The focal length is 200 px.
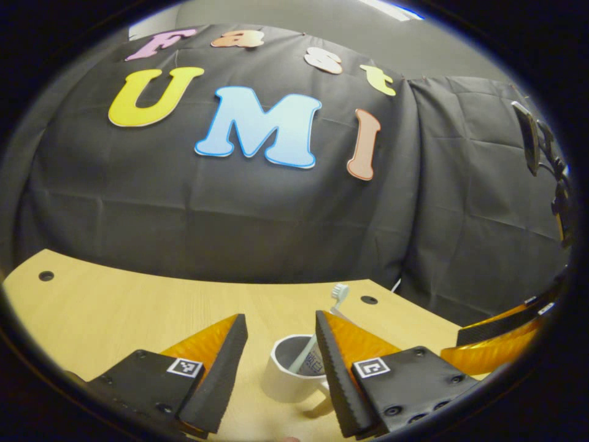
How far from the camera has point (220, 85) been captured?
20.19 inches

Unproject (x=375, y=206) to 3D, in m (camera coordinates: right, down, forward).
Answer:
(0.356, -0.073, 0.806)

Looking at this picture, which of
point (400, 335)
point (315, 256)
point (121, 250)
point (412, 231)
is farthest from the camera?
point (412, 231)

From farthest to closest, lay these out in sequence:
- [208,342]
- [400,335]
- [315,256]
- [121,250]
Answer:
[315,256] → [121,250] → [400,335] → [208,342]

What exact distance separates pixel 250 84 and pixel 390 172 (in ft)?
2.45

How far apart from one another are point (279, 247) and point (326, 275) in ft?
0.82

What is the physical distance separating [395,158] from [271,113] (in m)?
0.63

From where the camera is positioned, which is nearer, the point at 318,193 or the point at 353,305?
the point at 353,305

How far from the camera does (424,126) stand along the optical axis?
855mm

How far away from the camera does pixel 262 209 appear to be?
61.4 centimetres

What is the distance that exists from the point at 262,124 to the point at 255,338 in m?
0.69

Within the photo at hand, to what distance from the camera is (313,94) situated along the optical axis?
64.4 centimetres

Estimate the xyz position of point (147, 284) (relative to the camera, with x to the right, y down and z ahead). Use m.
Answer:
(-0.371, 0.182, 0.371)

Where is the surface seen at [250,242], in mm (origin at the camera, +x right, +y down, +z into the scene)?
(-142, 79, 612)

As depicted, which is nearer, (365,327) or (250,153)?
(365,327)

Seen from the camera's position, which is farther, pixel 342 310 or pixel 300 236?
pixel 300 236

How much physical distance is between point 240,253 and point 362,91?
1004 mm

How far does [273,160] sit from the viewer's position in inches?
24.10

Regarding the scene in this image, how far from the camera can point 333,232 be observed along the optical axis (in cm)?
73.2

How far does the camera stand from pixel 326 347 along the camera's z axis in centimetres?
9.3

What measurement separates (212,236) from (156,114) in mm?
531

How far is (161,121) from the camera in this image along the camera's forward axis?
1.498 ft

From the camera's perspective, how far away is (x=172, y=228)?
510 mm
